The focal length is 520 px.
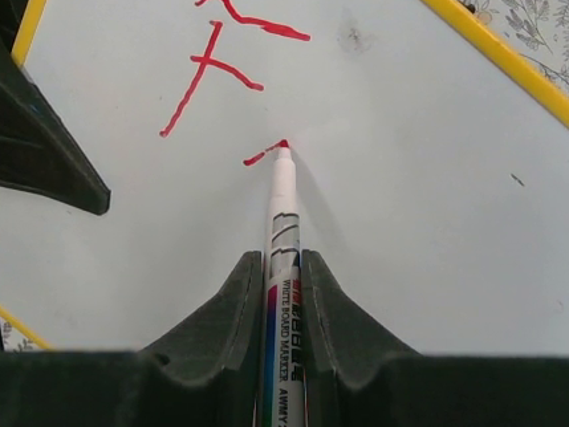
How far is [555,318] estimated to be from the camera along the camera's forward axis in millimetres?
184

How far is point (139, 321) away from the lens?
0.258m

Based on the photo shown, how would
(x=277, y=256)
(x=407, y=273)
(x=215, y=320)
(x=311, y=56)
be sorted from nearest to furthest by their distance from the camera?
1. (x=215, y=320)
2. (x=277, y=256)
3. (x=311, y=56)
4. (x=407, y=273)

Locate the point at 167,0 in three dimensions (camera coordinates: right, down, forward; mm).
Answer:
(-40, -72, 174)

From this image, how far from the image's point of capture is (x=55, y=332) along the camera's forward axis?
285 mm

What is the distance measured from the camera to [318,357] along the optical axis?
0.080 m

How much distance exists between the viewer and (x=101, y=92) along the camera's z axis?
7.91 inches

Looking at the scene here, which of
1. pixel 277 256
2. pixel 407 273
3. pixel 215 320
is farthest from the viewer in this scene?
pixel 407 273

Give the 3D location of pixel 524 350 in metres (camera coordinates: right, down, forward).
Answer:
(0.089, 0.051, 0.194)

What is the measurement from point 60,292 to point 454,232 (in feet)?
0.649

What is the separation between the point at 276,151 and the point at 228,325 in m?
0.105

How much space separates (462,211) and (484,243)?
0.047 ft

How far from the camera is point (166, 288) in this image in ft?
0.793

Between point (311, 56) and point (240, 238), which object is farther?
point (240, 238)

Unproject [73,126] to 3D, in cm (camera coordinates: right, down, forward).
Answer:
(-8.7, -3.6, 21.4)

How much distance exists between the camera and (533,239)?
0.173 meters

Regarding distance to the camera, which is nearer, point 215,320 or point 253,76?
point 215,320

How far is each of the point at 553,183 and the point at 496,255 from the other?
0.104ft

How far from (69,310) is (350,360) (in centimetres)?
23.2

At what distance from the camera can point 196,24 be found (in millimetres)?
175

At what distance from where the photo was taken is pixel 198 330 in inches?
3.57

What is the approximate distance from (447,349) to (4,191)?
21.1 centimetres

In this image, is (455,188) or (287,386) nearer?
(287,386)
